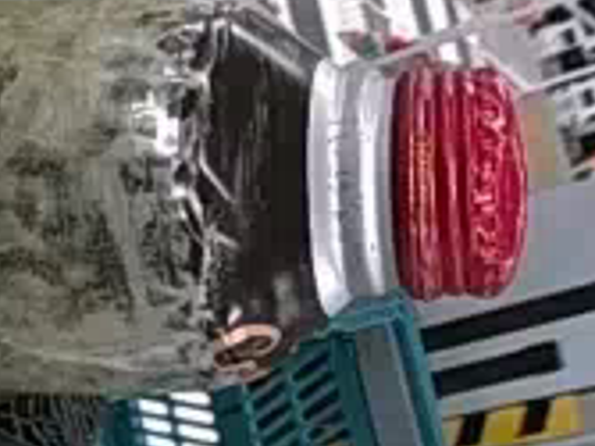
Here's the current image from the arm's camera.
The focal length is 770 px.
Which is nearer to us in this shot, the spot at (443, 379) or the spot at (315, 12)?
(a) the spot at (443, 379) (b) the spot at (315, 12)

(a) the spot at (443, 379)

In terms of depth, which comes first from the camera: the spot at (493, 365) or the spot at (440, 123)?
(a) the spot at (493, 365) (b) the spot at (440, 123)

(b) the spot at (440, 123)

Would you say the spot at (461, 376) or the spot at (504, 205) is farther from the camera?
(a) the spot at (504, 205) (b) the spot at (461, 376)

(b) the spot at (461, 376)

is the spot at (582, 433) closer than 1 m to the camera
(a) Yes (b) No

(b) No

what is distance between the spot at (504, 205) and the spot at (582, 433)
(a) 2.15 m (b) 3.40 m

(a) 2.15 m

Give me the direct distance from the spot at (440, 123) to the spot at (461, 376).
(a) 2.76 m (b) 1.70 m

(b) 1.70 m

